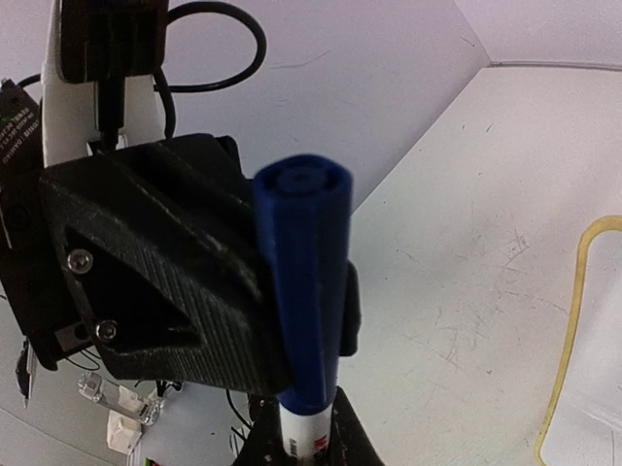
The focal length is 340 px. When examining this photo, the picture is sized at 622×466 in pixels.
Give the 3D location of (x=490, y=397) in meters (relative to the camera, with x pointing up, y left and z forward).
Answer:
(-0.157, -0.182, 0.267)

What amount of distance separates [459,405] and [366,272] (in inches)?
10.69

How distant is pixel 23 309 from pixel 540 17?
0.77 meters

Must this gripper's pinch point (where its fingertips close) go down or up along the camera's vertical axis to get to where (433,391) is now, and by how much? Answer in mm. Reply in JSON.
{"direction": "down", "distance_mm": 117}

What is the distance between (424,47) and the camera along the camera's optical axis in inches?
24.02

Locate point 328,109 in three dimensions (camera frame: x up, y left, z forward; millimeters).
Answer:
(242, -47, 604)

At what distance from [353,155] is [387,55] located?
0.730 ft

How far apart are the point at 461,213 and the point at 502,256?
0.364 feet

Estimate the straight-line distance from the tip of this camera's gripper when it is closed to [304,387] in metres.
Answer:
0.05

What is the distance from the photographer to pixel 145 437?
0.69 m

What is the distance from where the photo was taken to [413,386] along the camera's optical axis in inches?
13.38

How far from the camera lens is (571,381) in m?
0.21

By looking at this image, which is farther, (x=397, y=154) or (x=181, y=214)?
(x=397, y=154)

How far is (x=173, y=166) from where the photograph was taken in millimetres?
82

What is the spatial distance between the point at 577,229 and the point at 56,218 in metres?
0.43

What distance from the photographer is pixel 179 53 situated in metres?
0.49

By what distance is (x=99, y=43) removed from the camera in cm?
7.4

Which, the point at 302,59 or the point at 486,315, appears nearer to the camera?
the point at 486,315

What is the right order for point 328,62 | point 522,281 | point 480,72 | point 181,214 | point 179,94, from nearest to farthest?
point 181,214 → point 522,281 → point 179,94 → point 328,62 → point 480,72

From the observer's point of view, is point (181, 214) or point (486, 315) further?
point (486, 315)

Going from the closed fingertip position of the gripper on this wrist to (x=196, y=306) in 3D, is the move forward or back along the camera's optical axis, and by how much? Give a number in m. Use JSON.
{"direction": "back", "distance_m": 0.044}

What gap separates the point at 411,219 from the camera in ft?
1.71

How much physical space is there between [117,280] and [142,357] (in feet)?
0.08

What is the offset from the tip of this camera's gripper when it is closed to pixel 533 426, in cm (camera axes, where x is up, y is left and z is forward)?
(-11.8, -20.2, 12.3)

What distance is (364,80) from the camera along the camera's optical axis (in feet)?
1.98

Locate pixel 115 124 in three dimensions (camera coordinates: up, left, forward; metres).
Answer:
(0.038, 0.064, 0.097)

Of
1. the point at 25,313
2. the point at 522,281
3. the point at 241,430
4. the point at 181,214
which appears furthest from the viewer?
the point at 241,430
